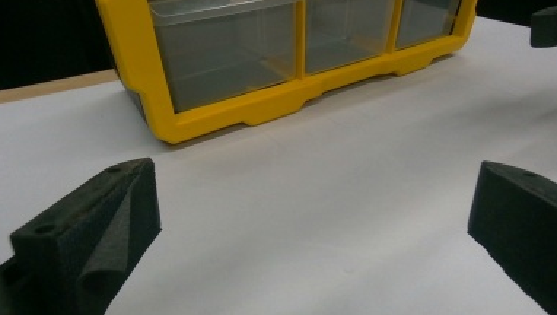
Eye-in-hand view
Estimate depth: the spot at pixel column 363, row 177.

approx. 218 mm

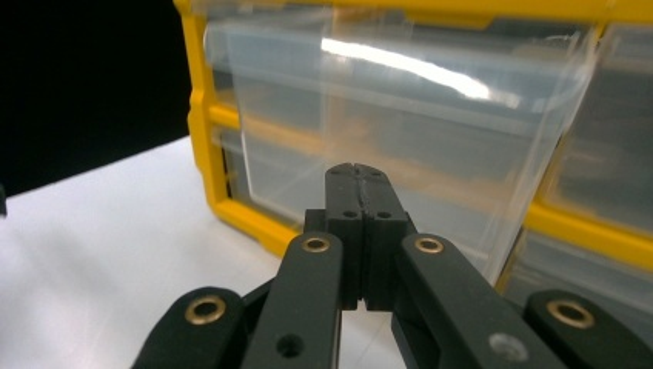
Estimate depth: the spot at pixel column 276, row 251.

approx. 295 mm

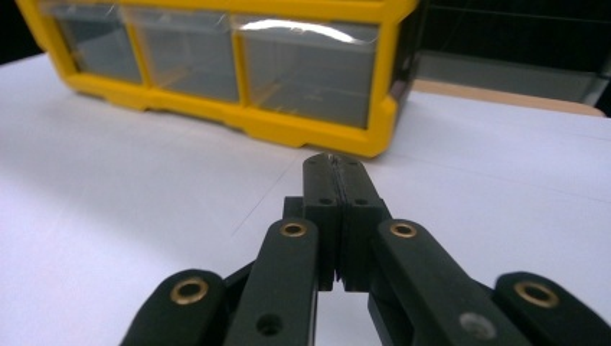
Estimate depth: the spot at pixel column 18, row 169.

approx. 264 mm

